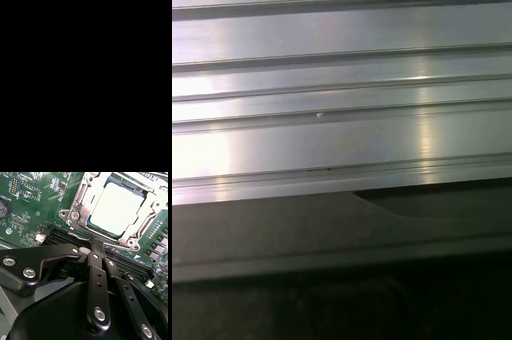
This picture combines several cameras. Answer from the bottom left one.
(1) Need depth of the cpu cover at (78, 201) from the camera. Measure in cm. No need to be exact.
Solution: 14 cm.
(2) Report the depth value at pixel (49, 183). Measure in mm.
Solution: 135 mm.
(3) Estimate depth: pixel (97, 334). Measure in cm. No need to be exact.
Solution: 6 cm.
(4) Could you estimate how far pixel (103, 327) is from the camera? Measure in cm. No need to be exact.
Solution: 6 cm.
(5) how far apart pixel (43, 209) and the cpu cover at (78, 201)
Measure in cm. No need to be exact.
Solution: 4 cm.
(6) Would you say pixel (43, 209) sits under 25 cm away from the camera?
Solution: Yes.
